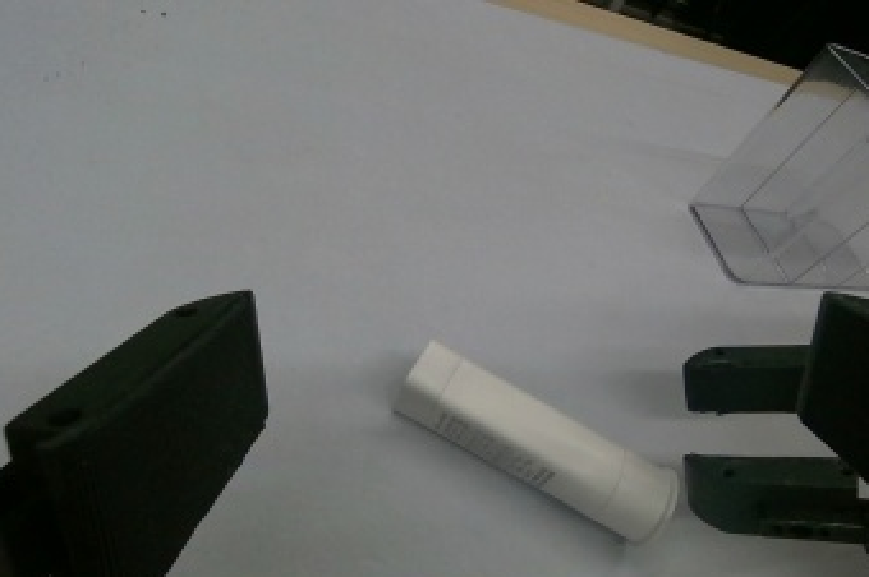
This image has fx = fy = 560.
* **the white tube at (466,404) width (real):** 0.024 meters
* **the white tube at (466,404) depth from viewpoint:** 0.167 meters
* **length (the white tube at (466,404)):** 0.088 meters
